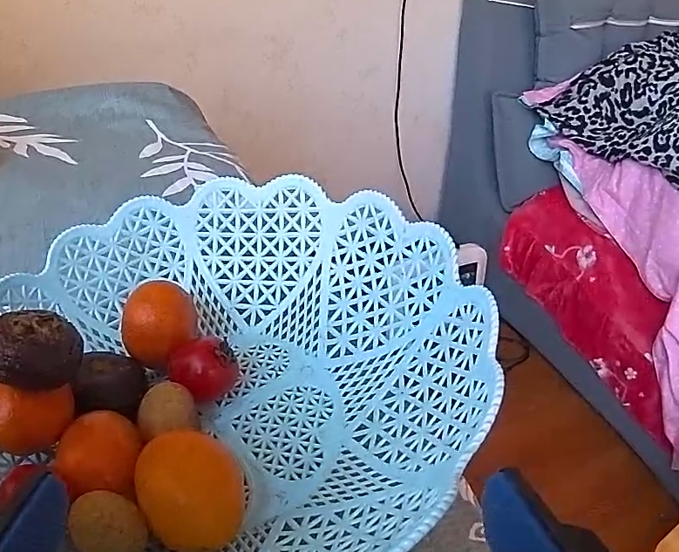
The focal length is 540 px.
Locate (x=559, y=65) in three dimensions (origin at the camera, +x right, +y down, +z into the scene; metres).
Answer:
(0.641, -0.608, 1.372)

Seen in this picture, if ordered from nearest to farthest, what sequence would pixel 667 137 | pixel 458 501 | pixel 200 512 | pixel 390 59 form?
1. pixel 200 512
2. pixel 458 501
3. pixel 667 137
4. pixel 390 59

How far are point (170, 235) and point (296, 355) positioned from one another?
0.092 meters

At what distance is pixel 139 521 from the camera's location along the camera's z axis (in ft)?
0.490

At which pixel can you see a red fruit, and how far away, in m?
[203, 368], 0.209 m

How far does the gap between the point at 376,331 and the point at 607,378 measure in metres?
1.132

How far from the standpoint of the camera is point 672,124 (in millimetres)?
1032

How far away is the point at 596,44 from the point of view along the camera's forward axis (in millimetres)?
1320

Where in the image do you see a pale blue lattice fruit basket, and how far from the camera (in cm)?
[346,314], 24.2 cm

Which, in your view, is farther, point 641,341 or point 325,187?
point 325,187

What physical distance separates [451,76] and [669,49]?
0.678 m

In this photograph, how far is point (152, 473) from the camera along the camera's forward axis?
0.159m

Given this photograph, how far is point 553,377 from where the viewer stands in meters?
1.359

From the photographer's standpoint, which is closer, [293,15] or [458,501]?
[458,501]

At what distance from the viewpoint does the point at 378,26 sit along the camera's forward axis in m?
1.354

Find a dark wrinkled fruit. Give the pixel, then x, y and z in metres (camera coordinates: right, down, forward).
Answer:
[29, 349], at (-0.105, 0.024, 0.160)

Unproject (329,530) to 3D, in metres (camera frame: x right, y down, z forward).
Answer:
(-0.002, 0.083, 0.162)

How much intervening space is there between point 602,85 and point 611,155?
0.865 ft

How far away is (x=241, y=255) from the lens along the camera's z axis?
0.266 meters

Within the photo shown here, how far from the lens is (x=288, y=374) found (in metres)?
0.232
